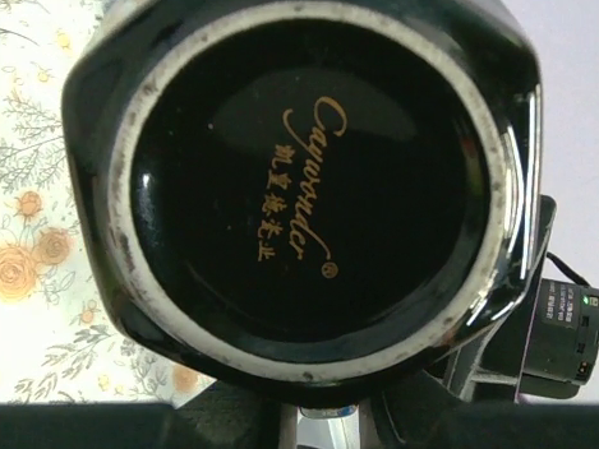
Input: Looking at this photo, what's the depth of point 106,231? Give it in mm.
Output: The camera sees point 106,231 at a depth of 78mm.
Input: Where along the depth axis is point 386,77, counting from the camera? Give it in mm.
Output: Measured from the camera, point 386,77 is 71mm away.
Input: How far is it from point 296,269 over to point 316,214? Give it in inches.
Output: Measured point to point, point 296,269 and point 316,214 are 0.3in apart.
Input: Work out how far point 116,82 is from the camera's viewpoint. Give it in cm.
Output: The camera is separated from point 116,82 by 7.4cm.
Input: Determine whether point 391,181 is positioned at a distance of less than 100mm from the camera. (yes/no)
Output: Yes.
